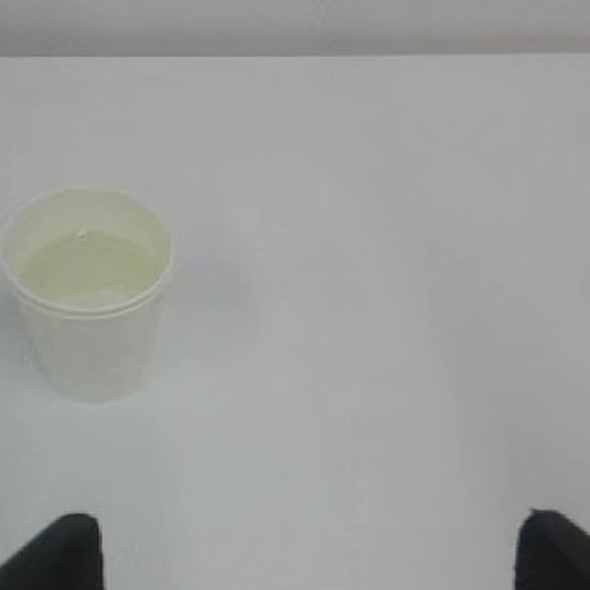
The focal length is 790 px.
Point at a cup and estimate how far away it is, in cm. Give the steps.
Pixel: (86, 252)
Endpoints: (60, 190), (140, 383)
Span in the image = sqrt((140 - 60)^2 + (383 - 190)^2) = 209 px
Physical span ≈ 9.9 cm
Depth = focal length * physical span / span in the image = 790 * 9.9 / 209 = 37.4 cm
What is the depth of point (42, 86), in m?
0.529
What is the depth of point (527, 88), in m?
0.613
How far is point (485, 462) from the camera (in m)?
0.411
